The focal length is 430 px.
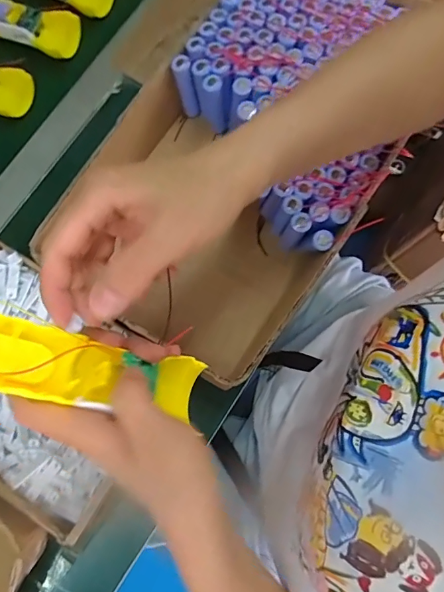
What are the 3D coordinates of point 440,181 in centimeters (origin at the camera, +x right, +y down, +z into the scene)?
(46.2, -23.9, 100.2)

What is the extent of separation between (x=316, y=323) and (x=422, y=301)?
307 mm

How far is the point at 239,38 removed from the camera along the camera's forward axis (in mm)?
436

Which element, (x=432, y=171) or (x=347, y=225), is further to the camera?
(x=432, y=171)

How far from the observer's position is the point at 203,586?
0.247 metres

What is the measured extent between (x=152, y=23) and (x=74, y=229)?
409 millimetres

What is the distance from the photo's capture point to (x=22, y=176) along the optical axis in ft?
1.505

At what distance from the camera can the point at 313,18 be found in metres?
0.443

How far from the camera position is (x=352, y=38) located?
17.36 inches

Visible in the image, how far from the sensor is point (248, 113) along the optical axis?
42.8 cm

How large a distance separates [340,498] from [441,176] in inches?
36.07

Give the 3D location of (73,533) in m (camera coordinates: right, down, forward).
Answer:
(-0.116, 0.186, 0.312)

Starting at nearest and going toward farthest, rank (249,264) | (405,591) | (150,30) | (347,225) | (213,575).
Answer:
(405,591) → (213,575) → (347,225) → (249,264) → (150,30)

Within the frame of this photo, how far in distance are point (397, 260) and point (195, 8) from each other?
61.4 centimetres

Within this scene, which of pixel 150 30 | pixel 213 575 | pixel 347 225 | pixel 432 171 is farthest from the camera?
pixel 432 171

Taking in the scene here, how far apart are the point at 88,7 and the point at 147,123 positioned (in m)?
0.189

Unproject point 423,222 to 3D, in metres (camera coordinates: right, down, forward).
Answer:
(0.455, -0.163, 1.060)

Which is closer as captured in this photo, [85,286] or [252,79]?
[85,286]

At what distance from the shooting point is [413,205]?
1.052 m

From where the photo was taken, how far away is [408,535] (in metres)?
0.215

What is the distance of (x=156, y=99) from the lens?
0.428 m

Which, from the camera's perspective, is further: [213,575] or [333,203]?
[333,203]

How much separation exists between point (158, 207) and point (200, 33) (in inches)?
11.78
